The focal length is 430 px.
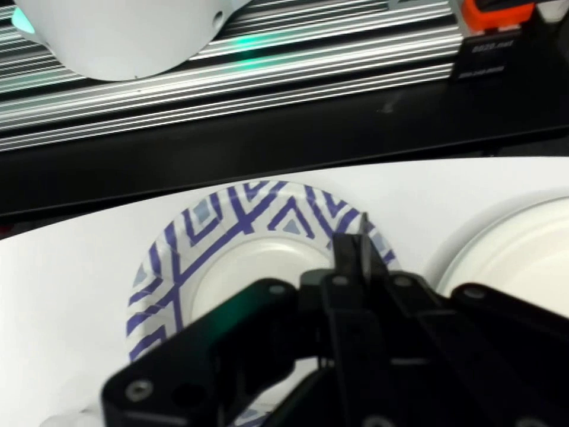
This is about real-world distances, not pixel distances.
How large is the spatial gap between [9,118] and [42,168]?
0.040 meters

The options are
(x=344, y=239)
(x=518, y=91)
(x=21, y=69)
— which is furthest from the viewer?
(x=21, y=69)

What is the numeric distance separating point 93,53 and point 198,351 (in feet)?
0.814

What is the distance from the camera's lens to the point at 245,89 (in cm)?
29.8

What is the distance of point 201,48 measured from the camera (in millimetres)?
298

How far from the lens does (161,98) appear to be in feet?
0.969

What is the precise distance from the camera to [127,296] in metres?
0.274

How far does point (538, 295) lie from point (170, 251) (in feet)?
0.663

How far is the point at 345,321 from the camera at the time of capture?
0.333 feet

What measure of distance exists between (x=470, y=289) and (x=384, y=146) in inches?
7.44

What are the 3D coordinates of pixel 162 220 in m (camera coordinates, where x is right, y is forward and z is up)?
(-0.083, 0.293, -0.005)

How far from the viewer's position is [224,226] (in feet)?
0.859

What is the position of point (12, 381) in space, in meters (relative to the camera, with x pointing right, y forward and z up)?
(-0.165, 0.259, -0.102)

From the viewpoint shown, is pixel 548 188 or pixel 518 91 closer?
pixel 548 188

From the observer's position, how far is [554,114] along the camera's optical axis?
0.299 meters

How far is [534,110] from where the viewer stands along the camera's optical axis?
302mm

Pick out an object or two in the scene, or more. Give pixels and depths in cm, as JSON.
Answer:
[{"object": "cake knife", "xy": [364, 252], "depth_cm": 15.0}]

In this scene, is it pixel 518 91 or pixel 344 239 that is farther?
pixel 518 91
